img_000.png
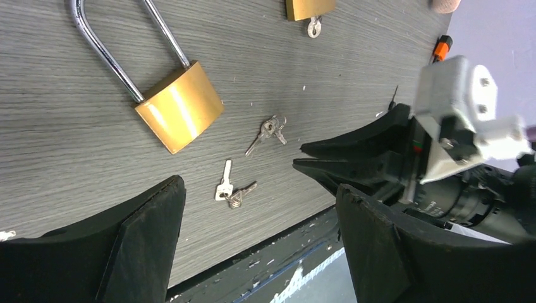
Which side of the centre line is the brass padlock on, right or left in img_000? left
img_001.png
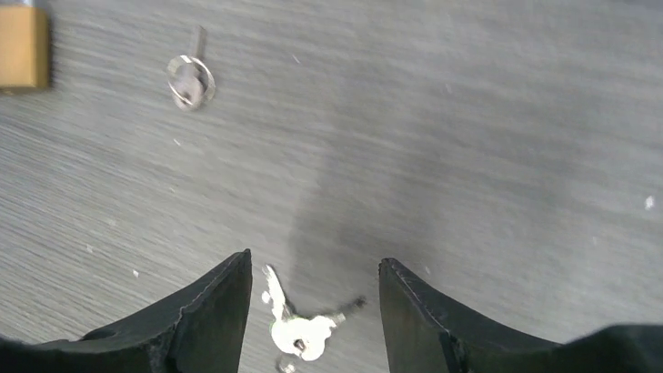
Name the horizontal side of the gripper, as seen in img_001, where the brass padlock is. left
